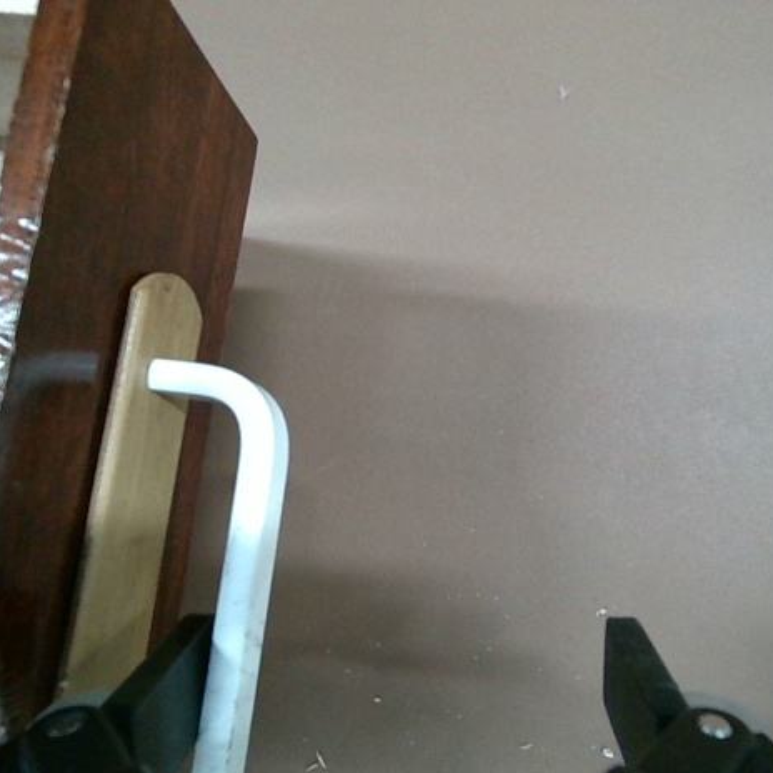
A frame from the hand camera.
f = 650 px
which direction does the light wooden strip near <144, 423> have to move sideways to be centered in the pic?
right
Express, in the camera's frame, the shift needed to bring the light wooden strip near <144, 423> to the location of the white handle near <222, 745>: left/right, up/down, forward/back. Report lengths in m.
0.025 meters to the right / 0.068 meters down / 0.017 meters back
